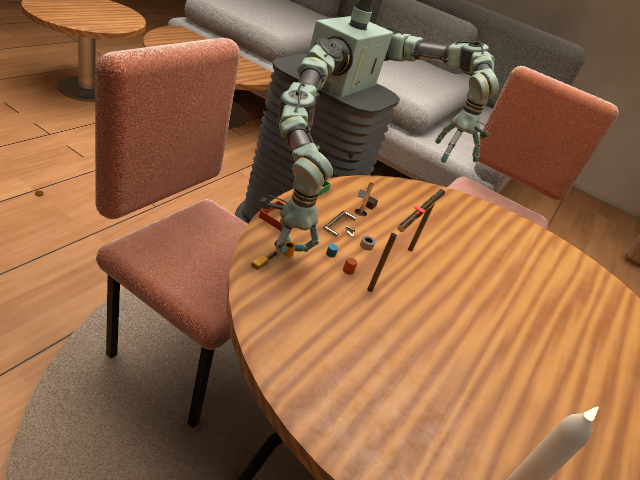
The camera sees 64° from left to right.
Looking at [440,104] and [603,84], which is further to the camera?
[603,84]

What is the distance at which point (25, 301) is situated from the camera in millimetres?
1923

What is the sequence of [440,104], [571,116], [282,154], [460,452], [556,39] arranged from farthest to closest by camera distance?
[556,39]
[440,104]
[571,116]
[282,154]
[460,452]

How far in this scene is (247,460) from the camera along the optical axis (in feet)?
5.378

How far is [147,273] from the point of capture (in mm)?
1476

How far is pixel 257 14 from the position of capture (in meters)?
3.601

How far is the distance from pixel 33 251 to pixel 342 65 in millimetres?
1484

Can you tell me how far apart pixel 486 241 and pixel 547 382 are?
56.1cm

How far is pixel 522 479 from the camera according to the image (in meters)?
0.920

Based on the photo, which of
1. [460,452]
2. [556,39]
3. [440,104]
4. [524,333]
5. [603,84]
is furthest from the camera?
[603,84]

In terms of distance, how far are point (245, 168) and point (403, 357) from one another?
216.2 centimetres

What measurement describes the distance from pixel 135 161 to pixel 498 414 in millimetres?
1098

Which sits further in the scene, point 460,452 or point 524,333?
point 524,333

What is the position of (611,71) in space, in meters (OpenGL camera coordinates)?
(2.168, 1.253, -3.789)

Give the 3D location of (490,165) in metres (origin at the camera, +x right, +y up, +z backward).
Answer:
(0.821, 0.359, -2.453)

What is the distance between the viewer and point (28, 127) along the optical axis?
2842mm

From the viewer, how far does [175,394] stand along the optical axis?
69.23 inches

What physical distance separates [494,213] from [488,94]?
46.4 cm

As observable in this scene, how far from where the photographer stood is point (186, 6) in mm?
3555

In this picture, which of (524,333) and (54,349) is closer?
(524,333)

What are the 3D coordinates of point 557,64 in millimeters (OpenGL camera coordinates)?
(1629, 1204, -3493)

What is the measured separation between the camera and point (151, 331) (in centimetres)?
194.2

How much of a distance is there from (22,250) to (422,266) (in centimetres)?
166.6
